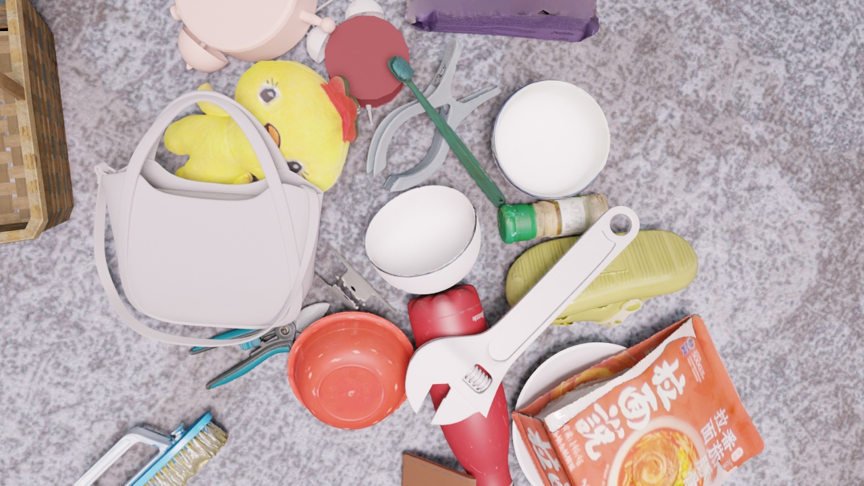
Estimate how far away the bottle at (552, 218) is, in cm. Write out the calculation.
Edges: (498, 223), (608, 208)
Actual size ≈ 11.5 cm
Size in pixels = √((608 − 498)² + (223 − 208)²) = 111 px
Focal length ≈ 620 px
Distance = focal length × actual size / size in pixels = 620 × 11.5 / 111 = 64.2 cm
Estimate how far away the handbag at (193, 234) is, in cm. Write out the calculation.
Edges: (207, 90), (207, 347)
Actual size ≈ 22.9 cm
Size in pixels = 347 − 90 = 257 px
Distance = focal length × actual size / size in pixels = 620 × 22.9 / 257 = 55.2 cm
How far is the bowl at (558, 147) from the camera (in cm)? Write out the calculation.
Edges: (491, 140), (610, 140)
Actual size ≈ 12.2 cm
Size in pixels = 610 − 491 = 119 px
Distance = focal length × actual size / size in pixels = 620 × 12.2 / 119 = 63.6 cm
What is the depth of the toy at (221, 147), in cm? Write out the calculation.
Edges: (168, 125), (355, 139)
Actual size ≈ 18.2 cm
Size in pixels = √((355 − 168)² + (139 − 125)²) = 188 px
Distance = focal length × actual size / size in pixels = 620 × 18.2 / 188 = 60.0 cm
